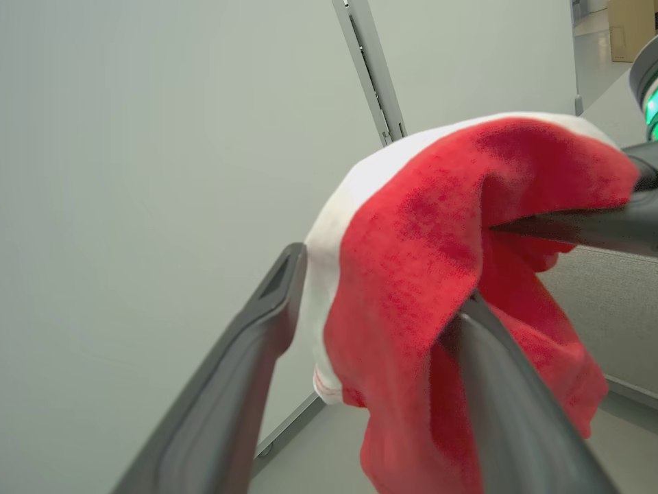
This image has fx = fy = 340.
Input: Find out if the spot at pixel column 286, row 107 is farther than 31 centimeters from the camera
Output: Yes
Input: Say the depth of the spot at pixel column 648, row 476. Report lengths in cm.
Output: About 44.7 centimeters
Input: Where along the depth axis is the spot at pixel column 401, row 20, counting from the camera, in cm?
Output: About 71.2 centimeters
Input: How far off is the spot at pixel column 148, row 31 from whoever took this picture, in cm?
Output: About 48.8 centimeters
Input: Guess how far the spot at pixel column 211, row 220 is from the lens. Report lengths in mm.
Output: About 613 millimeters
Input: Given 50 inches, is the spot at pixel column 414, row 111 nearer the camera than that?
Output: Yes
